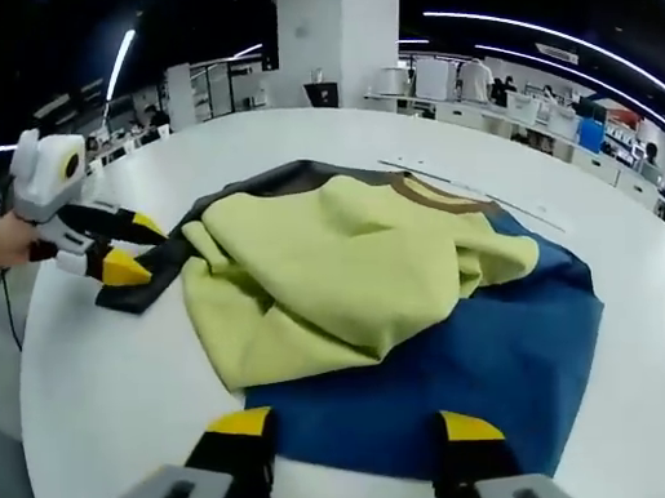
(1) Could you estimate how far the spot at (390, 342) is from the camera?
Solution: 11.7 cm.
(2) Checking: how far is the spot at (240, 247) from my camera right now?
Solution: Somewhere near 19.2 cm.
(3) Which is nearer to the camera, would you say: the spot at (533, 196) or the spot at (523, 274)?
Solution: The spot at (523, 274) is the nearer one.
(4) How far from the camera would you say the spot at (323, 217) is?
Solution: Its depth is about 26.1 cm.
